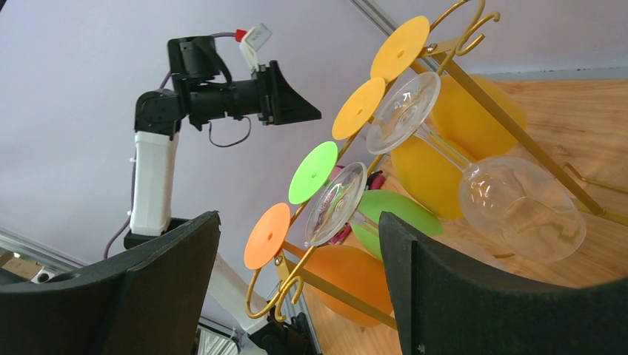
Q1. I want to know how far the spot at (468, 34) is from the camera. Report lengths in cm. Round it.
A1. 23 cm

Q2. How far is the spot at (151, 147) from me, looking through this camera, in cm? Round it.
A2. 50 cm

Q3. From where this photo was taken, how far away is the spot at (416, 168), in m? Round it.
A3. 0.32 m

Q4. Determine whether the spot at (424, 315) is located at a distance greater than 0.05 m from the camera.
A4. Yes

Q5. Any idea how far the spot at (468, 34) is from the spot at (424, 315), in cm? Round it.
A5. 21 cm

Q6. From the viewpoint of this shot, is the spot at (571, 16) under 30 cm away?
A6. No

